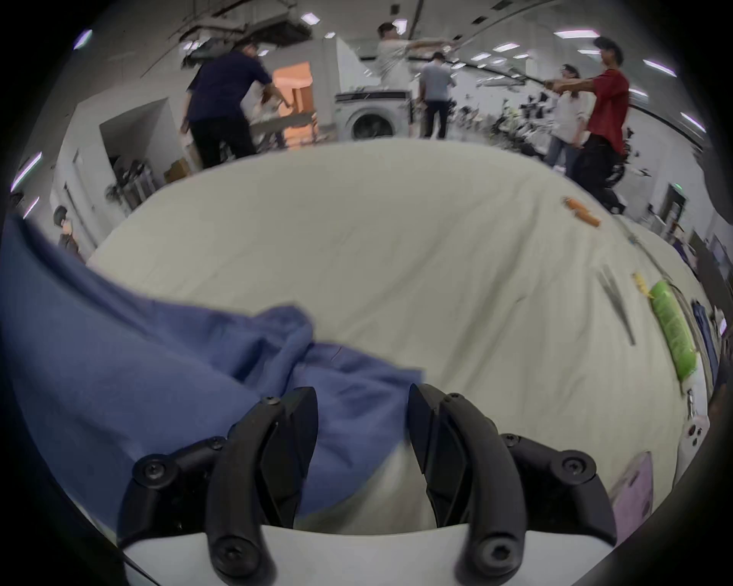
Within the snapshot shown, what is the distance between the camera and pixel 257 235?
0.840 feet

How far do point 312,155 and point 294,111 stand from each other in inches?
55.11

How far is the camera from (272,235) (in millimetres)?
251

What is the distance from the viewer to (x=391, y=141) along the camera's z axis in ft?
1.98

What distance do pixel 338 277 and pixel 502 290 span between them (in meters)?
0.15

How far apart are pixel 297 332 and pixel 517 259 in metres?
0.24

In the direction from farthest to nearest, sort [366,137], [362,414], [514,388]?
[366,137], [362,414], [514,388]

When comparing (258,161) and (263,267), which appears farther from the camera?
(258,161)

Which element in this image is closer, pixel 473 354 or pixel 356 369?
pixel 473 354

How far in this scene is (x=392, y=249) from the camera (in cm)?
21.3

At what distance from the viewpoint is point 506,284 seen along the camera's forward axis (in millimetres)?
172

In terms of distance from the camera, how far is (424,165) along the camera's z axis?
1.311ft

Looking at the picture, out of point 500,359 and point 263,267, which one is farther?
point 263,267

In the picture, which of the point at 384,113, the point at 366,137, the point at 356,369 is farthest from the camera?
the point at 366,137

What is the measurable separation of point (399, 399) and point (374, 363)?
0.129 feet

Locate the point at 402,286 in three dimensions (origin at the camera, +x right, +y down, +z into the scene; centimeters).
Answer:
(3.0, -0.6, 18.1)

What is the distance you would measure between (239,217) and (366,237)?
9.15 inches

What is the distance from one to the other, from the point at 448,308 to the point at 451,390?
0.07m

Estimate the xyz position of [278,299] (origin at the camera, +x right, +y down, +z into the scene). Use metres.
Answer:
(-0.077, 0.005, 0.181)

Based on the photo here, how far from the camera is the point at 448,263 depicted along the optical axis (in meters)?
0.19

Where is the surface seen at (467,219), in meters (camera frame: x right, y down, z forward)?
(0.126, -0.093, 0.244)

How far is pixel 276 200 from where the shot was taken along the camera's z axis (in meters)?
0.33

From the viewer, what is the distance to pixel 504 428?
0.326ft
